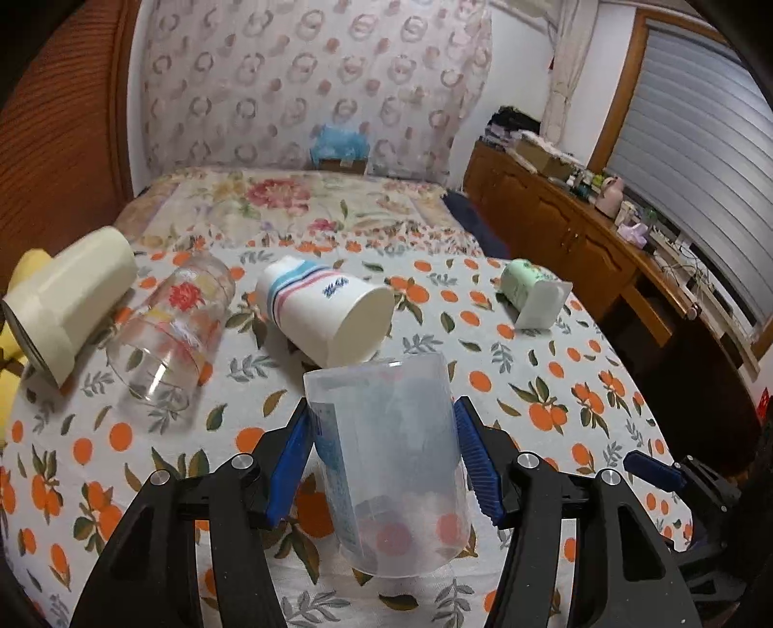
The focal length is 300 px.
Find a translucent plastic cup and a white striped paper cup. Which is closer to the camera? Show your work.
Translucent plastic cup: pixel (387, 459), depth ≈ 9.1 cm
White striped paper cup: pixel (329, 309), depth ≈ 17.1 cm
Compare the depths: 9.1 < 17.1
Closer: translucent plastic cup
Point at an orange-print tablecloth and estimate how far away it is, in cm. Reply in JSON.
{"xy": [556, 416], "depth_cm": 22.6}
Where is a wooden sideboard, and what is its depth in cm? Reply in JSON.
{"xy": [580, 232], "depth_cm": 117.3}
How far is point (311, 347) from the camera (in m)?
0.181
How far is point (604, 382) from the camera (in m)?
0.273
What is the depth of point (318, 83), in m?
1.362
